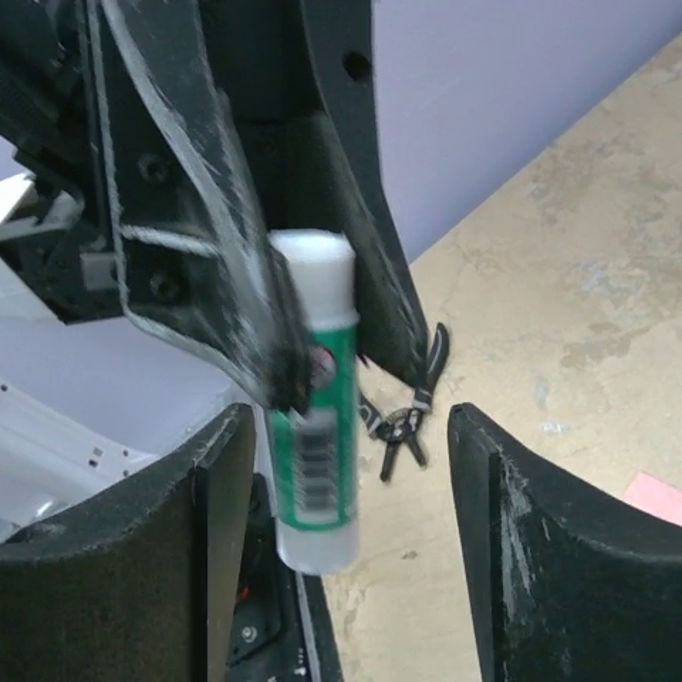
Question: remaining gripper advance to the glue stick, in mm?
Answer: Approx. 20 mm.

Question: how far left or right do the fingers have to go to be in line with the glue stick
[mm]
Answer: About 5 mm left.

